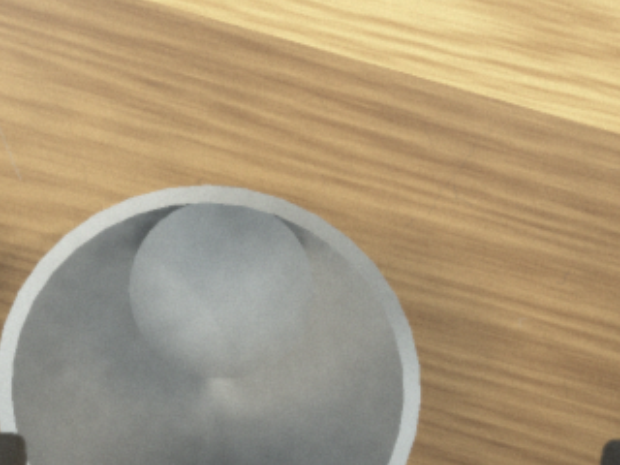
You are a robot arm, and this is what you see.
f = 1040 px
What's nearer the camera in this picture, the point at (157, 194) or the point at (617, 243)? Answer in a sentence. I'd say the point at (157, 194).
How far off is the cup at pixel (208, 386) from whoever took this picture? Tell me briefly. Around 27.0 centimeters.
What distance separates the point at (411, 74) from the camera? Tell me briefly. Roughly 26.8 centimeters.
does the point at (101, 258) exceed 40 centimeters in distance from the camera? no
